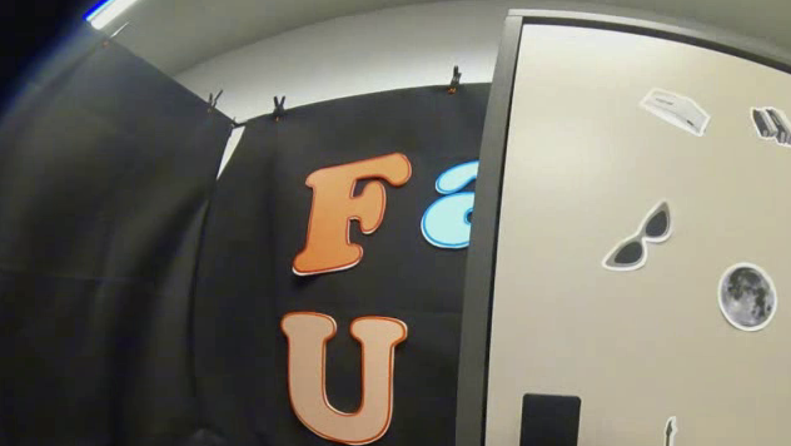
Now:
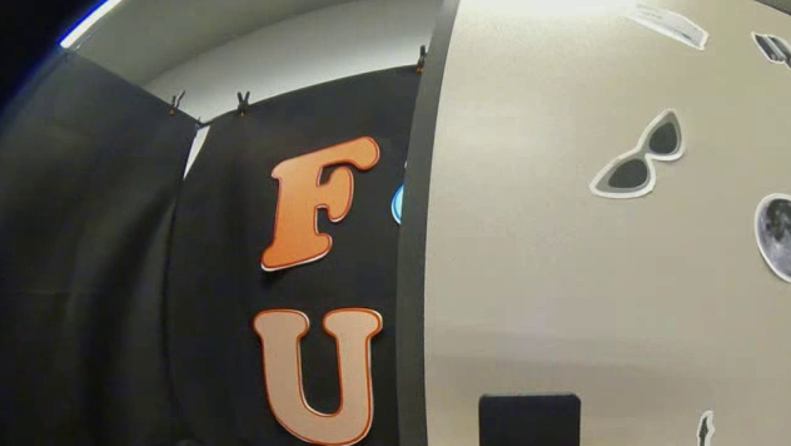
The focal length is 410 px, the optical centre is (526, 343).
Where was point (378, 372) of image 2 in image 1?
[400, 378]
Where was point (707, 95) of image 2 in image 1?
[700, 180]
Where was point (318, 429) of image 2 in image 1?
[336, 426]
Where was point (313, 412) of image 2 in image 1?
[333, 411]
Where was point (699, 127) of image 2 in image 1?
[686, 212]
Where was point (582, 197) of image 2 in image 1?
[595, 270]
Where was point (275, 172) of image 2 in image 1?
[310, 180]
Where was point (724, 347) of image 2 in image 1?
[694, 378]
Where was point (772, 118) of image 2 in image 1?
[758, 197]
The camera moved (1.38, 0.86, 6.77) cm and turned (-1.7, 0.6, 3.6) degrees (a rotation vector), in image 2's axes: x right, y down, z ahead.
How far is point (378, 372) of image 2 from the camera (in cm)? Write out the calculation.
Match in image 1: (400, 378)
Lens distortion: small
Without the rotation = (400, 378) rotated by (1.7, -0.6, -3.6) degrees = (398, 374)
Shift in x = 398 - 378 = 20 px
Pixels from centre = 398 - 526 = -128 px
Depth = (focal length · move right - pixels from centre · move ahead) / shift = (410 · 1.38 - (-128) · 6.77) / 20 = (565.8 - (-866.56)) / 20 = 1432.36 / 20 = 71.6 cm
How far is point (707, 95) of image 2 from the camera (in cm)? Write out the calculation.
Match in image 1: (700, 180)
Lens distortion: too large to triangulate
Depth by eye ≈ 15.4 cm
